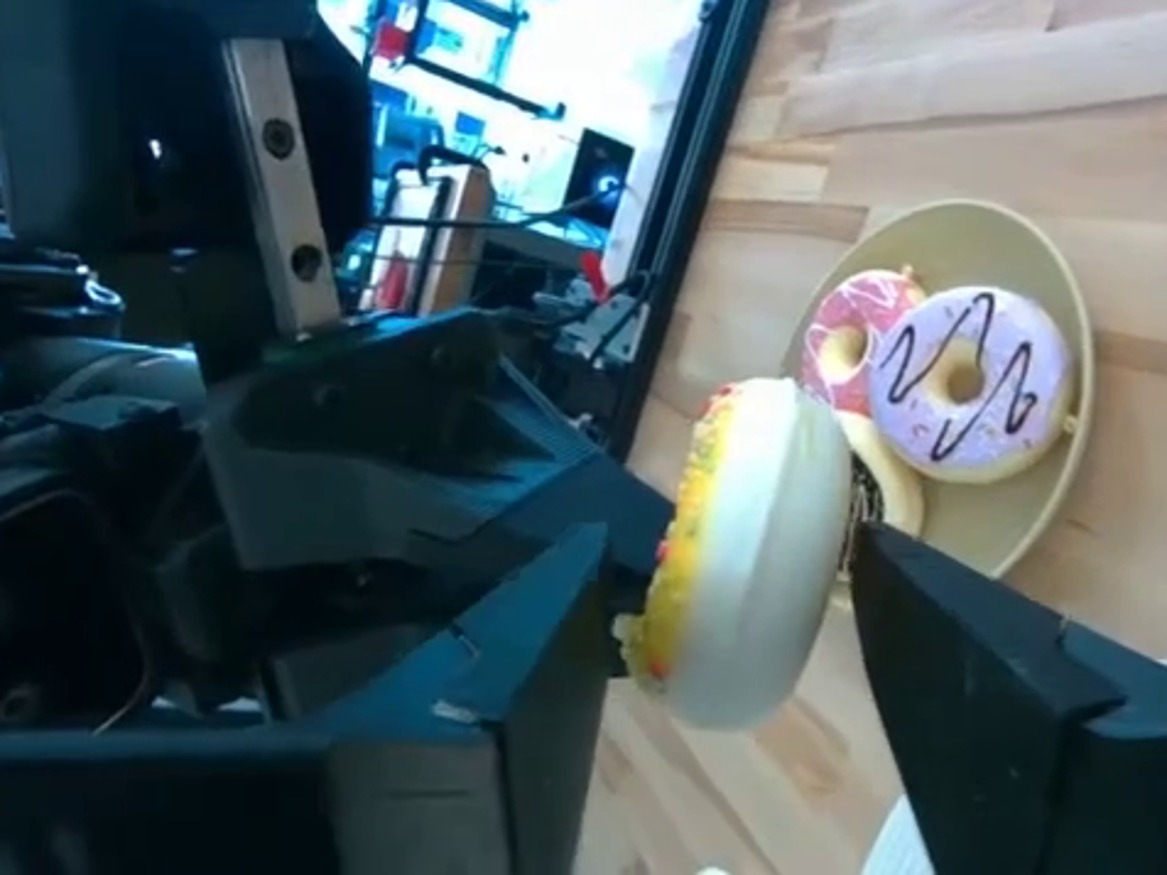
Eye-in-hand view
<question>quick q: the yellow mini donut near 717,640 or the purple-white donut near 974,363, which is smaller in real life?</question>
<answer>The yellow mini donut</answer>
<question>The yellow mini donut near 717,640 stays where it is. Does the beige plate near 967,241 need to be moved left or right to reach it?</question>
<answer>Left</answer>
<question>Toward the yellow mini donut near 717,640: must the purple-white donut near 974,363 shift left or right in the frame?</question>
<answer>Left</answer>
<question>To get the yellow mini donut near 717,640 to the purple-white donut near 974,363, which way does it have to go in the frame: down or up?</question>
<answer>Up</answer>
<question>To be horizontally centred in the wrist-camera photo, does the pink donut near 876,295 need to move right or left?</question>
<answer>Left</answer>
